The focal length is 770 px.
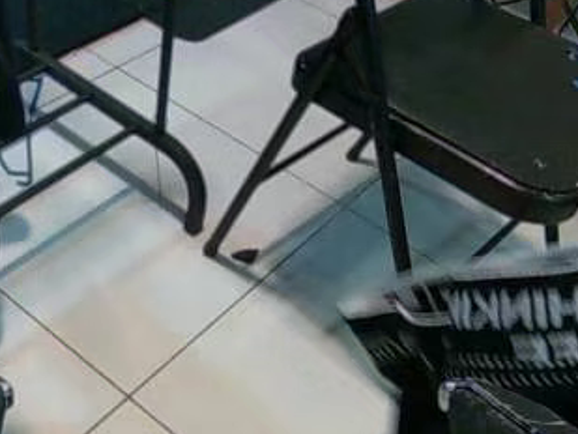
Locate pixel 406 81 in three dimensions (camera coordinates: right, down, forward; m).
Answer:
(0.140, -0.163, 0.973)

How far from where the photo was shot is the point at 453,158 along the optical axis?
0.904 metres

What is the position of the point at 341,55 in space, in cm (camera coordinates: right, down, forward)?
(5.6, -18.2, 89.8)

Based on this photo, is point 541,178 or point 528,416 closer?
point 528,416

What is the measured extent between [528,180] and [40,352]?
0.629 m

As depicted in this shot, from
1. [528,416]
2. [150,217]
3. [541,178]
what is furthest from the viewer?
[150,217]

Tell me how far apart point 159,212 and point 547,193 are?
58.0 cm

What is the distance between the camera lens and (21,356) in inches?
37.22

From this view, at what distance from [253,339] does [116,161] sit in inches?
16.28

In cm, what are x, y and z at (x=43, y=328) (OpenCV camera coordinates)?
(-33.1, 14.9, 98.3)

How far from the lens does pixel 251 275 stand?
1.144 metres

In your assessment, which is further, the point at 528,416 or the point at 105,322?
the point at 105,322

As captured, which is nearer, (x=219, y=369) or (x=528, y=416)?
(x=528, y=416)

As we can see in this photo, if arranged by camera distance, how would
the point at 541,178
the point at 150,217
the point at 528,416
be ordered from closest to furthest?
the point at 528,416 → the point at 541,178 → the point at 150,217

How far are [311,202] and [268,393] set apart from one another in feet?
1.305

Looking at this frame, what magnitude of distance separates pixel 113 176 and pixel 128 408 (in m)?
0.444

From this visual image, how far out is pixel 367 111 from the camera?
91.2cm

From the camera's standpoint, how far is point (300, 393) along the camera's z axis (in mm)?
1012

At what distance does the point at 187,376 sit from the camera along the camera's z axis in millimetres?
988

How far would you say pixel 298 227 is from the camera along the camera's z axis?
124.4cm

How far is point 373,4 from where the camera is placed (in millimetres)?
855

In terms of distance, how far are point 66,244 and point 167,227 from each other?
0.527ft

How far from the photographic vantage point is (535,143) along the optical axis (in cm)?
92.5
